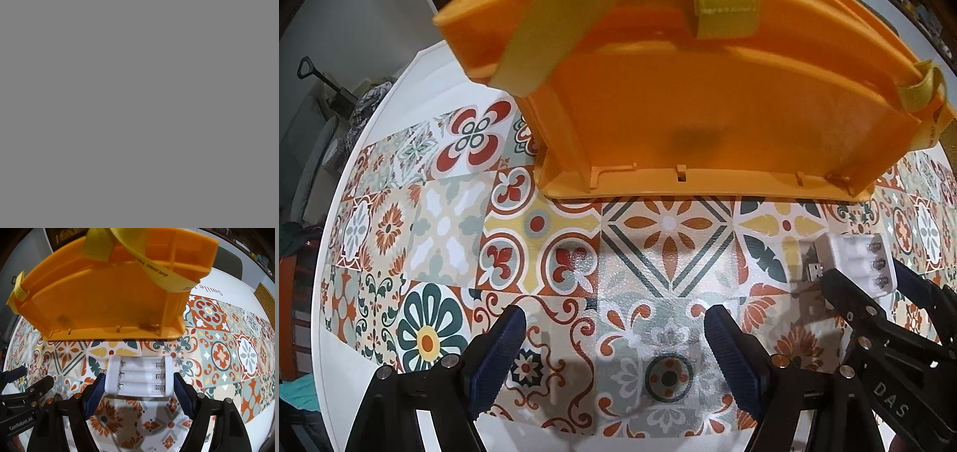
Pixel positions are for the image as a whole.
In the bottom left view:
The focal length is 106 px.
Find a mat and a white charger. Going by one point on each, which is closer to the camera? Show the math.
Mat: at (223, 357), depth: about 13.9 cm
White charger: at (139, 376), depth: about 11.4 cm
Comparison: 11.4 < 13.9
Closer to the camera: white charger
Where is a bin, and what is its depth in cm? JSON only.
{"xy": [110, 300], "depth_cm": 10.2}
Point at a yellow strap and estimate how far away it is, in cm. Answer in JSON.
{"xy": [154, 272], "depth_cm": 5.3}
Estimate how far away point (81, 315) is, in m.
0.125
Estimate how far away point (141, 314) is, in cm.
12.8
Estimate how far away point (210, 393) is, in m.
0.119
